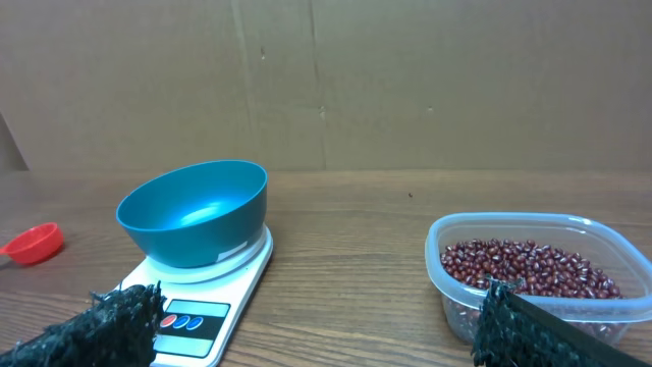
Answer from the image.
Question: Given the blue bowl at [191, 214], is the white scale at [209, 291] down or up from it in the picture?
Answer: down

Question: Does the gripper have to shift right to be in line with the blue bowl at [191, 214], which stays put? Write 1 for yes and 0 for no.
Answer: 0

Question: Quick one: is the gripper right or left of the white scale at [209, 291] in the frame?
Answer: right

